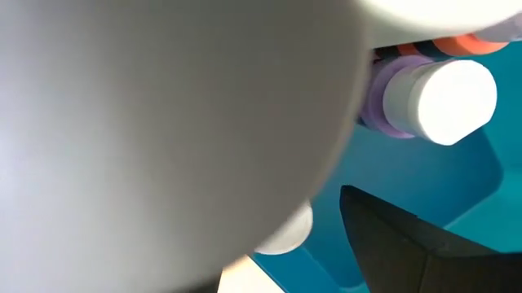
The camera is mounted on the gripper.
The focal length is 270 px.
The white cap @ column 439, row 102 sits 8 cm from the camera.
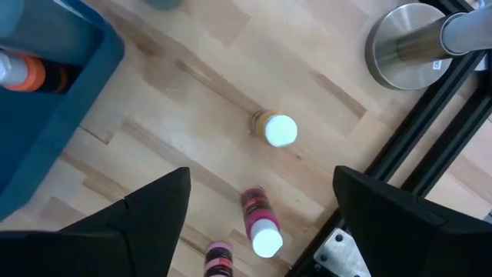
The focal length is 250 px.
The black frame rail sits 30 cm from the camera.
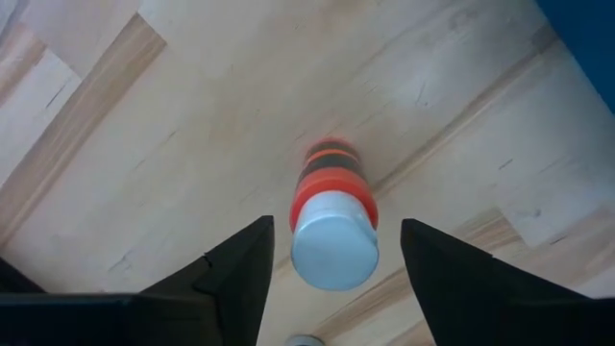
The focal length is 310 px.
The white cap @ column 333, row 254 sits 9 cm from the camera.
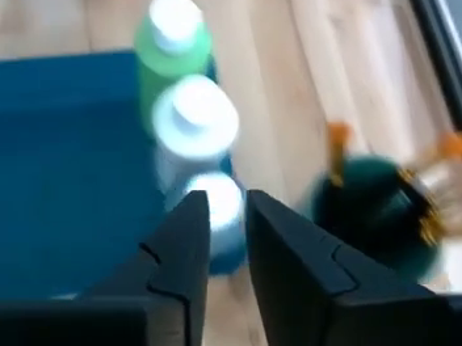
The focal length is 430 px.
The cap @ column 175, row 12 sits 25 cm from the camera.
